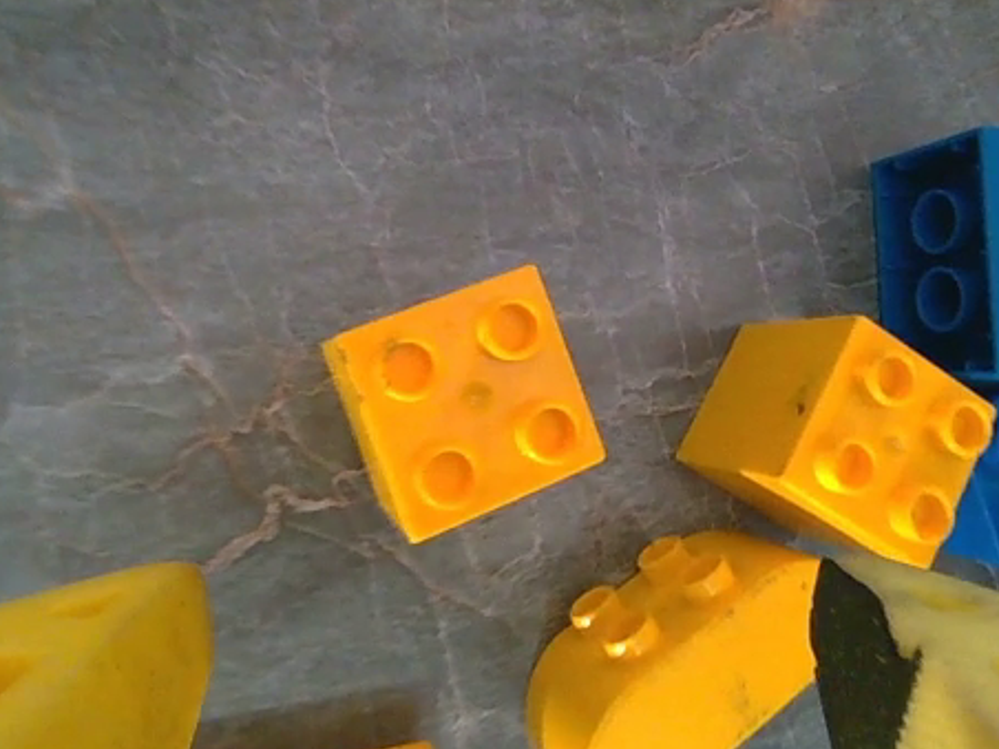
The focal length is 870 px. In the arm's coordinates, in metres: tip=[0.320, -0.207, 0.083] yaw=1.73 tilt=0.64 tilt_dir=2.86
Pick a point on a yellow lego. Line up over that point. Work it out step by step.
Yellow lego: pixel (460, 389)
Spot straight below the gripper: (438, 553)
Offset right in the picture ≈ 0.003 m
Offset up in the picture ≈ 0.023 m
Picture right, in the arm's axes = (cos(yaw), sin(yaw)) = (cos(1.73), sin(1.73)) = (-0.159, 0.987)
Picture up, in the arm's axes = (-sin(yaw), cos(yaw)) = (-0.987, -0.159)
Move = offset right × picture right + offset up × picture up = 0.003 × (-0.159, 0.987) + 0.023 × (-0.987, -0.159) = (-0.023, -0.001) m
Target = tip + move = (0.320, -0.207) + (-0.023, -0.001) = (0.297, -0.208) m
Distance to move = √((-0.023)² + (-0.001)²) = 0.023 m
Already lined up (within 0.02 m)? 0.023 ≥ 0.02, so no
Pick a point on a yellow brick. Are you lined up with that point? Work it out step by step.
Yellow brick: pixel (670, 666)
Spot straight below the gripper: (438, 553)
Offset right in the picture ≈ 0.038 m
Offset up in the picture ≈ -0.020 m
Picture right, in the arm's axes = (cos(yaw), sin(yaw)) = (cos(1.73), sin(1.73)) = (-0.159, 0.987)
Picture up, in the arm's axes = (-sin(yaw), cos(yaw)) = (-0.987, -0.159)
Move = offset right × picture right + offset up × picture up = 0.038 × (-0.159, 0.987) + (-0.020) × (-0.987, -0.159) = (0.014, 0.041) m
Target = tip + move = (0.320, -0.207) + (0.014, 0.041) = (0.334, -0.166) m
Distance to move = √(0.014² + 0.041²) = 0.043 m
Lined up (within 0.02 m)? 0.043 ≥ 0.02, so no
